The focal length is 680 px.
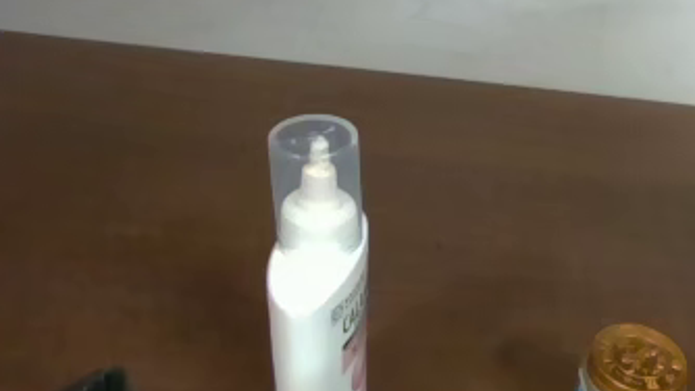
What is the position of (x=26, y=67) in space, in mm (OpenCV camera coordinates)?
(-275, -113, 640)

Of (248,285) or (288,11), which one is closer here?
(248,285)

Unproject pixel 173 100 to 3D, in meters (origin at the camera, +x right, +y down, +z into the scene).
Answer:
(-0.139, -0.079, 0.584)

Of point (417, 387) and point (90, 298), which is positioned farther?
point (90, 298)

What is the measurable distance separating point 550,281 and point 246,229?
0.184 m

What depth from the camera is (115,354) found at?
344mm

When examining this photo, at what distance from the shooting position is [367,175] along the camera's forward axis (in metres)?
0.482

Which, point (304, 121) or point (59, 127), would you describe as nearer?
point (304, 121)

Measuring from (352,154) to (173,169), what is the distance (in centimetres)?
28.2

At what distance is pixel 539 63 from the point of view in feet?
1.989

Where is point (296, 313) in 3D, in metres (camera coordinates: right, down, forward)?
(-0.016, 0.039, 0.236)

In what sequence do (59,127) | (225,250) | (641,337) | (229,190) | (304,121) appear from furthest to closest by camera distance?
1. (59,127)
2. (229,190)
3. (225,250)
4. (641,337)
5. (304,121)

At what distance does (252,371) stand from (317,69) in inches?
14.75

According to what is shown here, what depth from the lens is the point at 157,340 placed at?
35.1 centimetres

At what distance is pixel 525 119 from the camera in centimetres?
56.0

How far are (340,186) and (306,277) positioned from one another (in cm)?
3.3

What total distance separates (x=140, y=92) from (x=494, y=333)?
0.383 meters

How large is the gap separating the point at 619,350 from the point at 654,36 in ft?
1.321

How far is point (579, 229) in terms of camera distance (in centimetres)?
42.1

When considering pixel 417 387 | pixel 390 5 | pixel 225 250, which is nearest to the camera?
pixel 417 387

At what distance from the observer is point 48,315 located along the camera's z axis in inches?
14.50

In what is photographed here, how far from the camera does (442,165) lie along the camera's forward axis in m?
0.494

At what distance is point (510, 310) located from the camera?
36.0 cm
